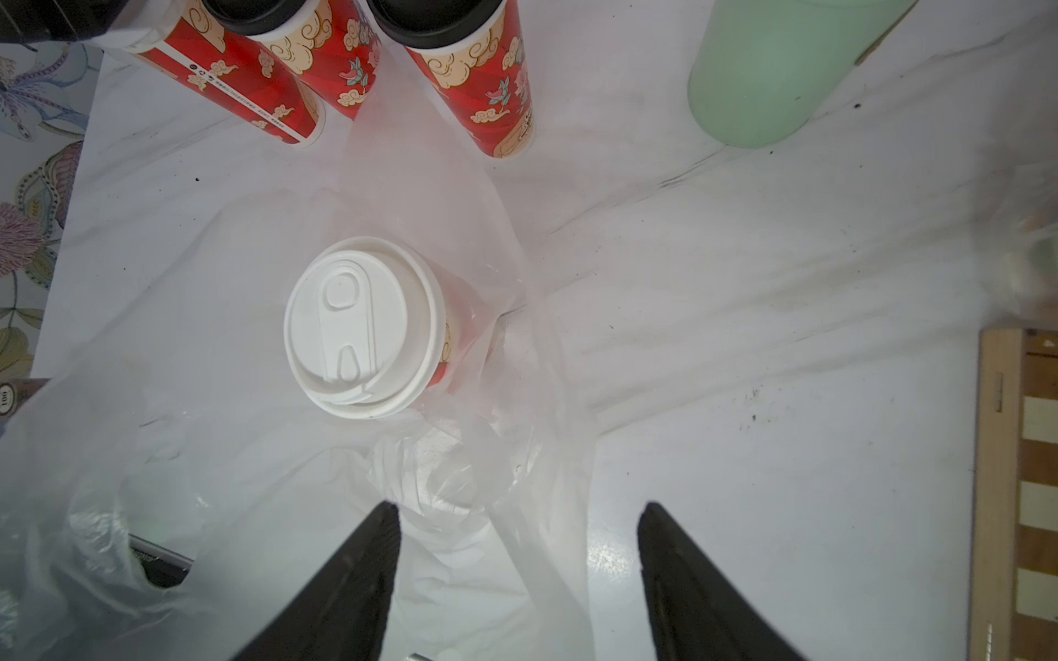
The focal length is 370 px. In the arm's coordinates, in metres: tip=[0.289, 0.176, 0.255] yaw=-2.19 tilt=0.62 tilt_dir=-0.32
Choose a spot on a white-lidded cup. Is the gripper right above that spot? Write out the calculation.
White-lidded cup: pixel (369, 331)
Spot straight below the gripper: (574, 414)
Error right in the picture ≈ -0.086 m
Error up in the picture ≈ 0.054 m
Picture right, in the arm's axes = (cos(yaw), sin(yaw)) = (cos(-2.19), sin(-2.19)) = (-0.580, -0.814)
Picture up, in the arm's axes = (-sin(yaw), cos(yaw)) = (0.814, -0.580)
Move = error right · picture right + error up · picture up = -0.086 · (-0.580, -0.814) + 0.054 · (0.814, -0.580) = (0.094, 0.039) m
Target = tip + move = (0.289, 0.176) + (0.094, 0.039) = (0.383, 0.215) m
Length of the move = √(0.094² + 0.039²) = 0.102 m
Lined up (within 0.02 m)? 0.102 ≥ 0.02, so no
